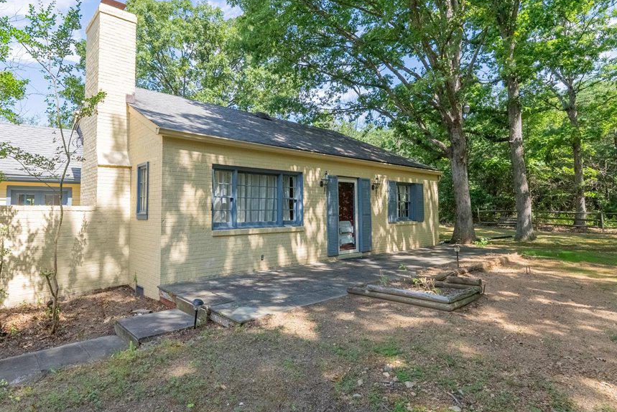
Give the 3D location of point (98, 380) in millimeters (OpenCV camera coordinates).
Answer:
(-2063, 1696, 3206)

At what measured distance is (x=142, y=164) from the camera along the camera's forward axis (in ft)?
22.1

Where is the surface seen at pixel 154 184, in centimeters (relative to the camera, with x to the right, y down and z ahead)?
(-303, -43, 633)

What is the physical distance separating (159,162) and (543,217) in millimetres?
22839

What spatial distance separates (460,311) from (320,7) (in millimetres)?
10308

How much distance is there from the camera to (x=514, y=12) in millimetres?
12173

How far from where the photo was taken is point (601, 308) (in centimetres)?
562

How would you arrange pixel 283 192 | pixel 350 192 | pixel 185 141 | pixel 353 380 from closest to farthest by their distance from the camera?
pixel 353 380 < pixel 185 141 < pixel 283 192 < pixel 350 192

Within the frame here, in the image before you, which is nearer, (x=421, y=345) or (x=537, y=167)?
(x=421, y=345)

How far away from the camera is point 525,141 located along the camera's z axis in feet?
66.4

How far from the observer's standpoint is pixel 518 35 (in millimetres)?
11607

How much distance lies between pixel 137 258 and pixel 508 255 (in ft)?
31.1

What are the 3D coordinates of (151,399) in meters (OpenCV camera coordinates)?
(-1.36, 1.65, 2.89)

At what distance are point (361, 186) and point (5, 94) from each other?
8652 millimetres

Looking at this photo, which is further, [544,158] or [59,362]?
[544,158]

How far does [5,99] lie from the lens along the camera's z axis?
15.3 feet

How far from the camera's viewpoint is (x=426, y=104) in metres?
13.8

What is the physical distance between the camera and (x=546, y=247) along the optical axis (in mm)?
12580

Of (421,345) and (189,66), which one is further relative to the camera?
(189,66)

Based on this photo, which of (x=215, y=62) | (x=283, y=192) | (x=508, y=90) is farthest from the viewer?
(x=215, y=62)

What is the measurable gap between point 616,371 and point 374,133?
4559cm

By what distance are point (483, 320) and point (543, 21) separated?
11.6 m

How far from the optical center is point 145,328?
450 cm
